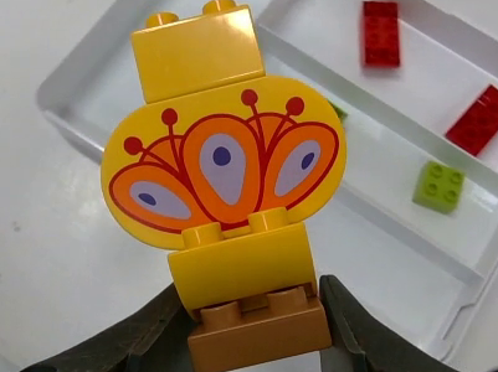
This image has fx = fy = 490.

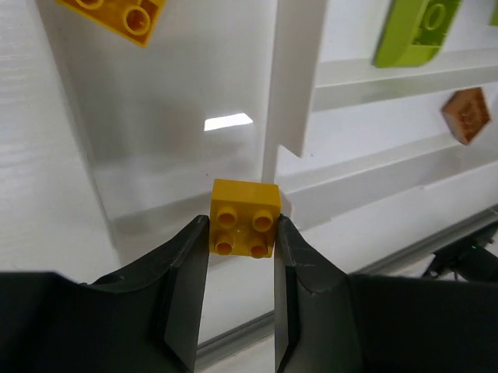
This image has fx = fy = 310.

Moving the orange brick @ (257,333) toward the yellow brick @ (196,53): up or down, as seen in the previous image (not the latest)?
Up

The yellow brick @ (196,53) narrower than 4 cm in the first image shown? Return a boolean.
True

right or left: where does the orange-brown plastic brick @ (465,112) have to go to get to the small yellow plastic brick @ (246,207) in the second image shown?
Left

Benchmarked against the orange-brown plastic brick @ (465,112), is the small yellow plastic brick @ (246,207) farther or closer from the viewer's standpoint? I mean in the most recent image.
Closer

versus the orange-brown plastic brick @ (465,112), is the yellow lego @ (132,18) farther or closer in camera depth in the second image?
Closer

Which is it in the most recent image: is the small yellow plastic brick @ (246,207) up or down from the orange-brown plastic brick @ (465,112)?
Down

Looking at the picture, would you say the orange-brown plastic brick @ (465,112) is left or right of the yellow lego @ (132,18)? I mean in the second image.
Right

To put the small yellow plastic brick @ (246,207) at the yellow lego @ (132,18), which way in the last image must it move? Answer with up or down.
Up

